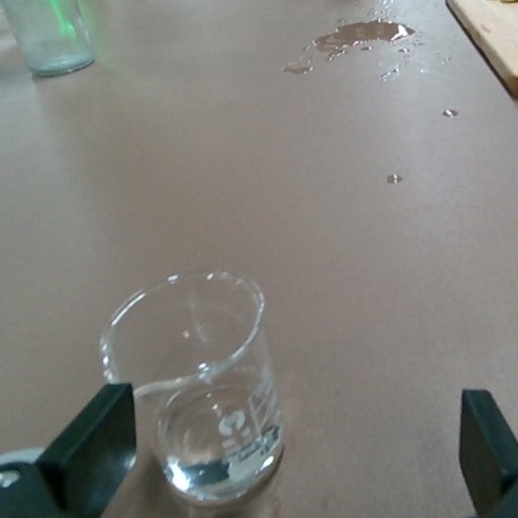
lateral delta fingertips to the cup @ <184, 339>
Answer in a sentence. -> Measured left/right from the fingertips, the cup @ <184, 339> sits 0.046 meters left.
